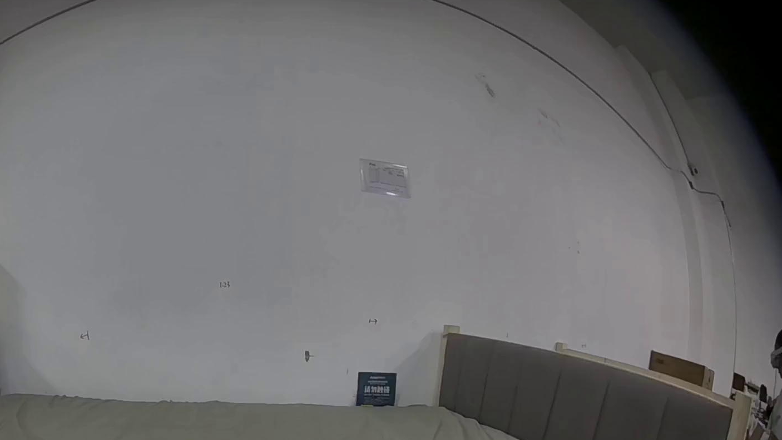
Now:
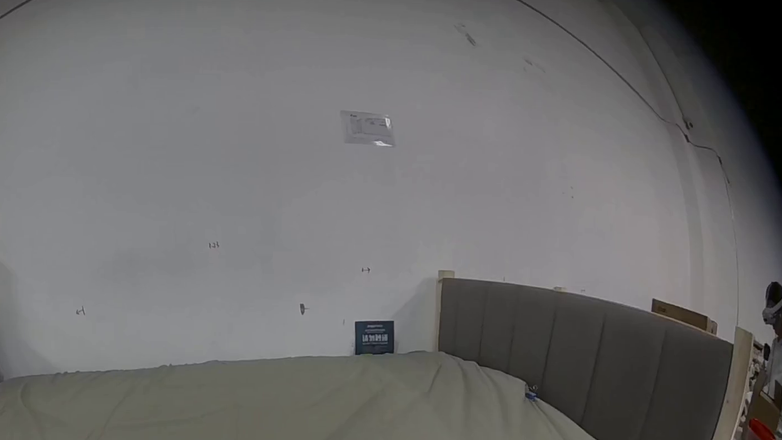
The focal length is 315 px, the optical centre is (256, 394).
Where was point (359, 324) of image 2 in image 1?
[362, 375]
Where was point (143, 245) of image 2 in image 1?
[155, 277]
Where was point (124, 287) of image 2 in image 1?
[131, 317]
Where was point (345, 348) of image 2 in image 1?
[347, 398]
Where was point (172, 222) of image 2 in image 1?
[185, 257]
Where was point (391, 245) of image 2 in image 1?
[399, 298]
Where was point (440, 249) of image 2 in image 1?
[447, 304]
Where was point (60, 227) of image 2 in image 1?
[74, 248]
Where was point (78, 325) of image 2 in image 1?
[81, 349]
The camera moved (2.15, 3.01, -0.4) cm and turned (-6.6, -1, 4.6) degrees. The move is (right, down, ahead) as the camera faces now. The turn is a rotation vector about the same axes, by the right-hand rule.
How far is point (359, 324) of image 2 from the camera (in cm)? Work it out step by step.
Same point in image 1: (362, 375)
Lens distortion: small
Corrected for the turn = (362, 375) rotated by (6.6, 1, -4.6) degrees = (366, 329)
Parallax in x = 366 − 359 = 7 px, too small to triangulate
Depth ≈ 125.4 cm
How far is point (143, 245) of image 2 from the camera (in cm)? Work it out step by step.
Same point in image 1: (155, 277)
Lens distortion: too large to triangulate
Depth ≈ 115.5 cm
